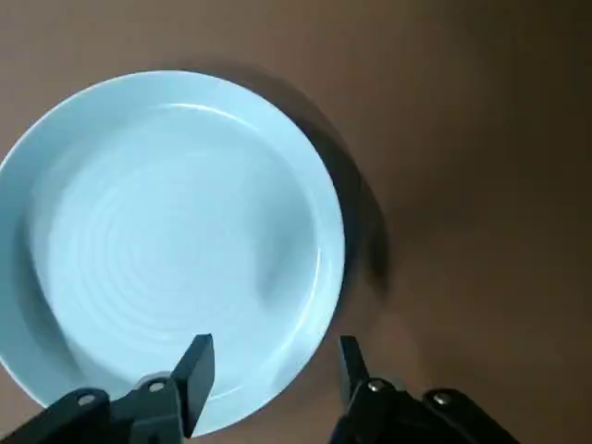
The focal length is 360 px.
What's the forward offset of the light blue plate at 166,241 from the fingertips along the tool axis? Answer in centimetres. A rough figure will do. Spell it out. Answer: four centimetres
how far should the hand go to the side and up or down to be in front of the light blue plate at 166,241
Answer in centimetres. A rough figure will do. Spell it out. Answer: left: six centimetres, then up: four centimetres
